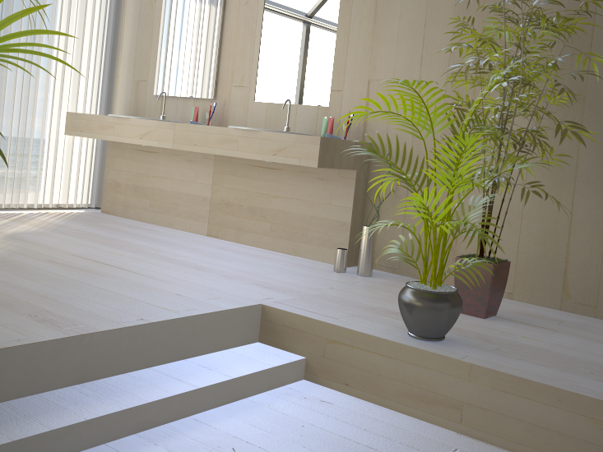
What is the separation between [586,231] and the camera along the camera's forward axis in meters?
3.70

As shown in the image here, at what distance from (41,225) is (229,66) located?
1679 millimetres

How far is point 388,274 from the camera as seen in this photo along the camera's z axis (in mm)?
4361

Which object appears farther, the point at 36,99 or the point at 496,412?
the point at 36,99

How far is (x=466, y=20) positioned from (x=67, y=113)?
309 cm

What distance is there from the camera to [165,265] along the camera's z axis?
3.95m

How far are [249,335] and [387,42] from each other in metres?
2.12

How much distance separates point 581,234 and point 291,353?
5.44 ft

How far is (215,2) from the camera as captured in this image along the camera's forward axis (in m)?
5.26

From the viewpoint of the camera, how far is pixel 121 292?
3237mm

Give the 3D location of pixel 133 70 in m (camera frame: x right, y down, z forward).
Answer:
(-1.35, -1.26, 5.87)

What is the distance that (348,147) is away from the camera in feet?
14.1

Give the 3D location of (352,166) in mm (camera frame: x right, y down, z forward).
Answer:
(308, -360, 4361)

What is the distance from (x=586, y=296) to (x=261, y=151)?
1.99m

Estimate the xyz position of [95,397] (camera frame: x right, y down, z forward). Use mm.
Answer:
(-672, 556, 2465)

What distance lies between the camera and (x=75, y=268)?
12.0 ft

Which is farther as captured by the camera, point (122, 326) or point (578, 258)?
point (578, 258)

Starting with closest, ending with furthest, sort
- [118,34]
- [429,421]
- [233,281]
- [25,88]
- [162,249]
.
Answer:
[429,421]
[233,281]
[162,249]
[25,88]
[118,34]

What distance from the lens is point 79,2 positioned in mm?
5594

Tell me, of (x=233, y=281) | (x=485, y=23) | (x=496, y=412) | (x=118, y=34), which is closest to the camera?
(x=496, y=412)

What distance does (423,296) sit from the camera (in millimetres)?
2839

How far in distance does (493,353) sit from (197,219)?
291 centimetres

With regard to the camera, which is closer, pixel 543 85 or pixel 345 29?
pixel 543 85
